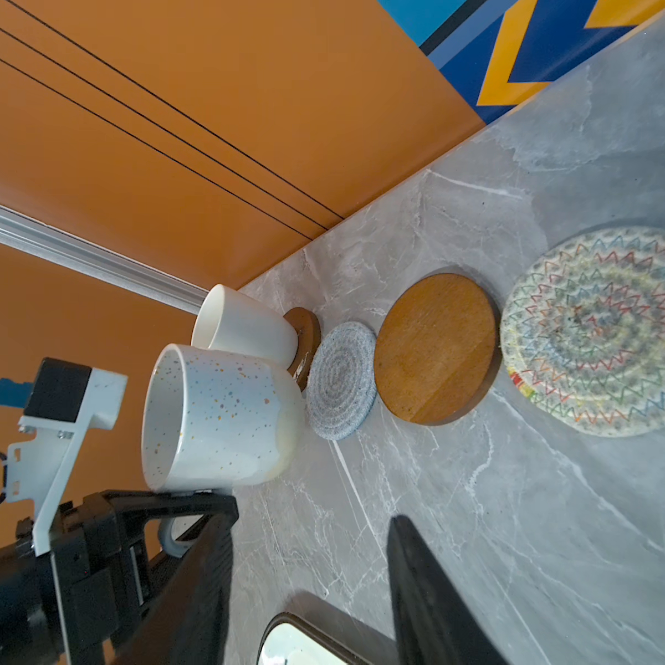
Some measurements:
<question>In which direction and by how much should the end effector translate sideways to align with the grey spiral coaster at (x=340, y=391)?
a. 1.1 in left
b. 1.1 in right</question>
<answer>b</answer>
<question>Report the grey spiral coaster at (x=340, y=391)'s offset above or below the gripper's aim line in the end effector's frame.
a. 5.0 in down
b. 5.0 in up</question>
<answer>a</answer>
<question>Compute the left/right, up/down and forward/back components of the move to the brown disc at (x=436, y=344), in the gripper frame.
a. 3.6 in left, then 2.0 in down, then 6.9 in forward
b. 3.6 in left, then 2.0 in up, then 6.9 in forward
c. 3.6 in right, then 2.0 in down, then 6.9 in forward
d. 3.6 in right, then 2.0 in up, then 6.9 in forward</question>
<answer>c</answer>
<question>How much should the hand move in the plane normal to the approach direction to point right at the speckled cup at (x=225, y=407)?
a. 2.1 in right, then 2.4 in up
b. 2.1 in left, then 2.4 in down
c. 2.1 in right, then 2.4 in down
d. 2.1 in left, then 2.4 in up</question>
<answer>b</answer>
